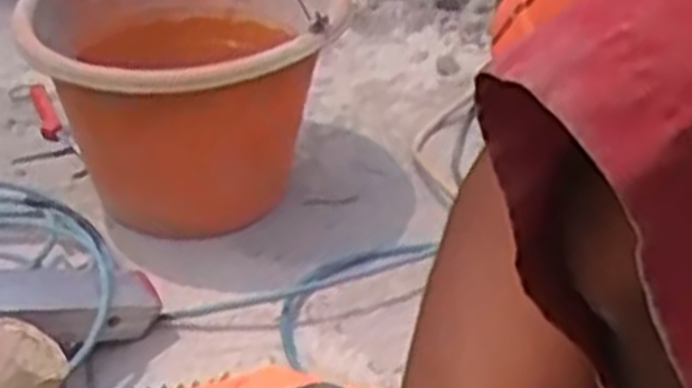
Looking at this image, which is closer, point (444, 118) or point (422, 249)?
point (422, 249)

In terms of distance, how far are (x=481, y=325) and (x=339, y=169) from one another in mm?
601

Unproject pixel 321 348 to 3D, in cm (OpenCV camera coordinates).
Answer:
(-1.7, 10.6, 71.3)

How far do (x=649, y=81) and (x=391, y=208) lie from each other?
0.705 meters

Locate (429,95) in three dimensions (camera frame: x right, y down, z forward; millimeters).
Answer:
(80, -96, 1023)

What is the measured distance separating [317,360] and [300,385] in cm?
7.0

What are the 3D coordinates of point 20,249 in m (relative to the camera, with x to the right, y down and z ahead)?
(-0.249, 0.042, 0.776)

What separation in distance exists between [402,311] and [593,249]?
525 millimetres

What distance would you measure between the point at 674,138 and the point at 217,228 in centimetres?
67.3

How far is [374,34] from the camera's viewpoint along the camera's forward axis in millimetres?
1117

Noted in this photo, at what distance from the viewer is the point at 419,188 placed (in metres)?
0.892

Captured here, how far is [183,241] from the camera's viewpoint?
0.813 metres

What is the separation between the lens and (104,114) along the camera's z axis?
73.9 centimetres

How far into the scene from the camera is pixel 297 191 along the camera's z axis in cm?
87.7

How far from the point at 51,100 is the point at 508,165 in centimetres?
86.9

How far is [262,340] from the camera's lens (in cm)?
71.6

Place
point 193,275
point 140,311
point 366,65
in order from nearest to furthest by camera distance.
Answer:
1. point 140,311
2. point 193,275
3. point 366,65

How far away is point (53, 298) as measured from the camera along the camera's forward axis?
65.0 cm

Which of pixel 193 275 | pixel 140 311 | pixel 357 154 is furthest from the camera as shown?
pixel 357 154

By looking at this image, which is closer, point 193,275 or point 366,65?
point 193,275

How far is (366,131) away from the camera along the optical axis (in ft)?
3.170

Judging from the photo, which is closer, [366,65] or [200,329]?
[200,329]

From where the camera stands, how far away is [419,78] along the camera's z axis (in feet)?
3.446
